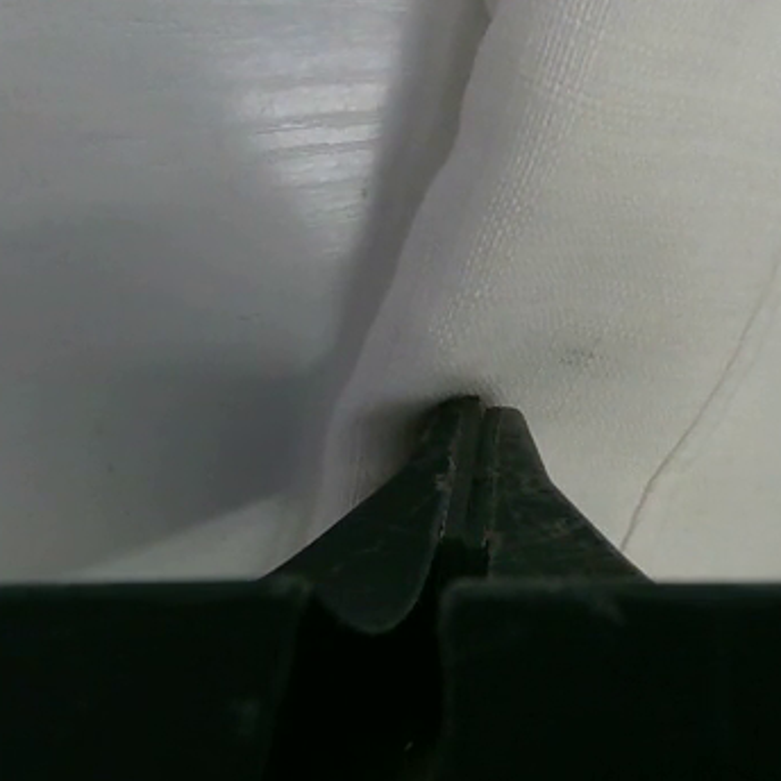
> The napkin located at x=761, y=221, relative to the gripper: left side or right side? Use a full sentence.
The lateral correction needed for the napkin located at x=761, y=221 is to the right.
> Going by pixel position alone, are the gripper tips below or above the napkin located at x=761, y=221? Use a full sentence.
In the image, the gripper tips are below the napkin located at x=761, y=221.
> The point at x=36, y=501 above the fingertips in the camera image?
No.
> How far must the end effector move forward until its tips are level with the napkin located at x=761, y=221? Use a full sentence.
The remaining forward travel before the fingers are even with the napkin located at x=761, y=221 is 3.3 cm.
